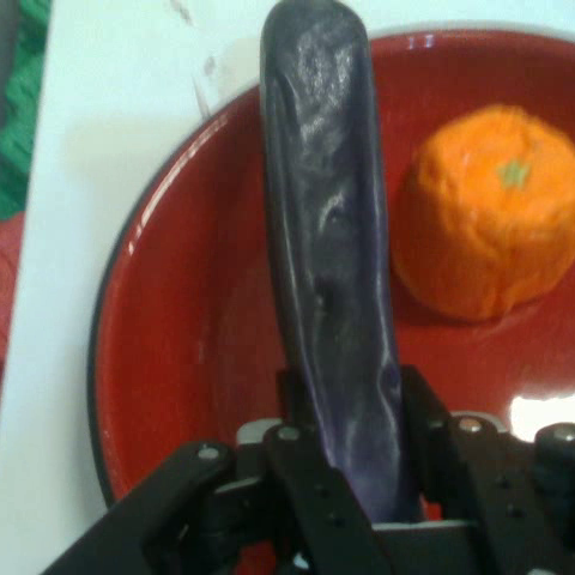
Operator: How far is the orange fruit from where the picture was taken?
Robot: 21.8 cm
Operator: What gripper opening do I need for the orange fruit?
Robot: 6.2 cm
